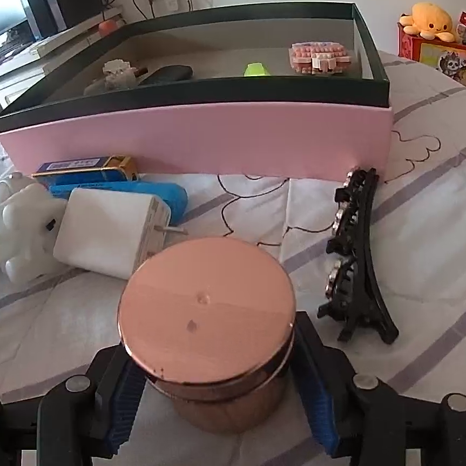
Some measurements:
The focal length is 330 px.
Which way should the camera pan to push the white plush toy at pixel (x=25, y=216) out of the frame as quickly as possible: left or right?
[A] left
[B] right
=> [B] right
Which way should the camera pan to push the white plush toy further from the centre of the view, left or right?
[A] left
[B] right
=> [B] right
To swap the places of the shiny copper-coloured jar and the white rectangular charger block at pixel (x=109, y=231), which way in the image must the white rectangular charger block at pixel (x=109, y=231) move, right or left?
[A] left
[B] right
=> [B] right
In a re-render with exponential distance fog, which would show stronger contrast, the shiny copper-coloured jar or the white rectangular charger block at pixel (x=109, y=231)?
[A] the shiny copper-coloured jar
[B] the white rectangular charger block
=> [A] the shiny copper-coloured jar
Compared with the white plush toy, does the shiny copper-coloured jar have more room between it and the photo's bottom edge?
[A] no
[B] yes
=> [A] no
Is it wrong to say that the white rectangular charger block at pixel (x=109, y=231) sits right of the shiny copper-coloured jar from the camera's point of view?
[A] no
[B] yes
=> [B] yes
